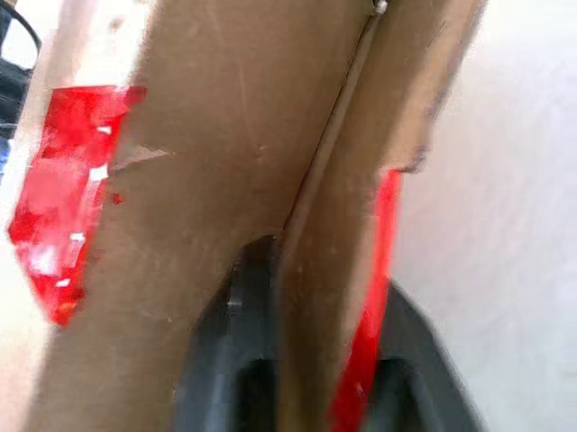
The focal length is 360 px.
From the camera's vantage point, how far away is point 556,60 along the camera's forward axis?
0.345 ft

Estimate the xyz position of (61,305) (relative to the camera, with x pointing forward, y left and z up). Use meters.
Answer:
(0.061, 0.037, -0.016)

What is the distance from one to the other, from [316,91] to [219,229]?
0.152 feet

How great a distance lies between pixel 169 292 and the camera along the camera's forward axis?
0.078 meters

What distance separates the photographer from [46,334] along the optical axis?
60mm

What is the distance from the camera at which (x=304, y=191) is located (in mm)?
105

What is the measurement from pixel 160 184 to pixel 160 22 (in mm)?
28

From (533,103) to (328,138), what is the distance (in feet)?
0.208

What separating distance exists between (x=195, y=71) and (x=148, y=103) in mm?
11

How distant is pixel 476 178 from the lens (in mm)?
111

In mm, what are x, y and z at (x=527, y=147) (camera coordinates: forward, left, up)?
(105, -74, 19)

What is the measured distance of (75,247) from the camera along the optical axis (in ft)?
0.198

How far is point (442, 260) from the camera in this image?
11.0 cm

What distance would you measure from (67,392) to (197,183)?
0.048 metres

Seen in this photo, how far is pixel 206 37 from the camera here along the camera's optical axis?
65 millimetres

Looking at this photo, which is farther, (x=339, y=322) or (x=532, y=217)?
(x=532, y=217)

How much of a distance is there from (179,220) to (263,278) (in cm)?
2.1

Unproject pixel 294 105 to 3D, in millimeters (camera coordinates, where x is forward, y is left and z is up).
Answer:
(93, -4, 27)

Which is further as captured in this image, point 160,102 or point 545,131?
point 545,131

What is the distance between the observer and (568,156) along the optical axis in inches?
3.86
